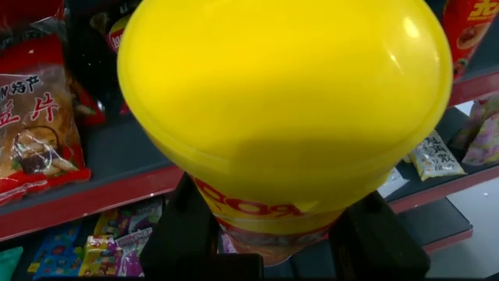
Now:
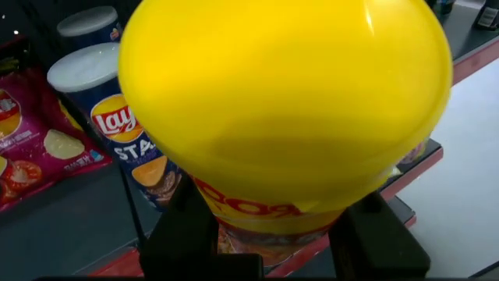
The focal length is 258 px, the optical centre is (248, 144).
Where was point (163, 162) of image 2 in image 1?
hidden
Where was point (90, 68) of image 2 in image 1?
out of view
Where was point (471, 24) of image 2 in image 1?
out of view
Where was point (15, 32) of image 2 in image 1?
out of view
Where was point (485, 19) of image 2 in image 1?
out of view
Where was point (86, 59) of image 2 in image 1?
out of view
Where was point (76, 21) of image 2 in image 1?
out of view
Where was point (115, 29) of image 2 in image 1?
out of view
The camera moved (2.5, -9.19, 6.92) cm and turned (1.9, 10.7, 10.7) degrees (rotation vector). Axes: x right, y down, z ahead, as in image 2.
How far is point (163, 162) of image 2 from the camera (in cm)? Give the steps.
Same point in image 1: hidden, so can't triangulate
Depth by eye ≈ 27.5 cm
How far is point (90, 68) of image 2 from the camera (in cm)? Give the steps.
Same point in image 1: out of view, so can't triangulate
Depth by eye ≈ 20.4 cm
